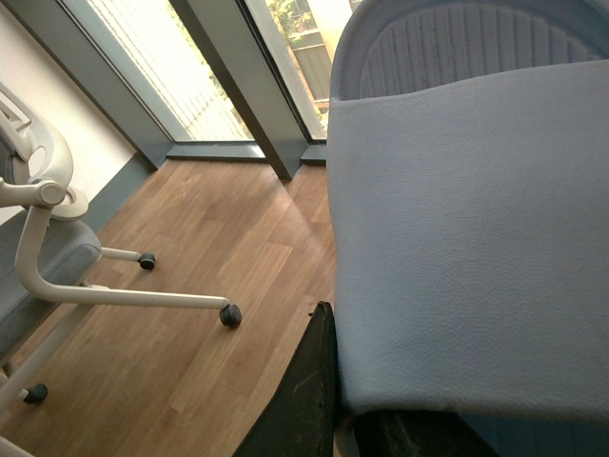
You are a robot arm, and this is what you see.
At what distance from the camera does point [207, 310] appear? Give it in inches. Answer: 41.4 in.
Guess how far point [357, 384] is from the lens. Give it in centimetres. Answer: 6.5 cm.
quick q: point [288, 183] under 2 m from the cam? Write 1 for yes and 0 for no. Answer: 1
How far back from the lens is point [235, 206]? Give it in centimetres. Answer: 132.2 cm.
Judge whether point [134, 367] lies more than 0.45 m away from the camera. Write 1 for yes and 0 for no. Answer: 1
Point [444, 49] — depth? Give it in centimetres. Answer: 10.9 cm.
